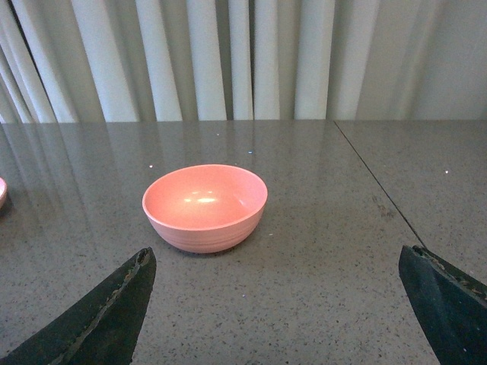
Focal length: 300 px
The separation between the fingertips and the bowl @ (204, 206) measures 0.30 m.
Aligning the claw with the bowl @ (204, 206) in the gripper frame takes 0.06 m left and 0.15 m down.
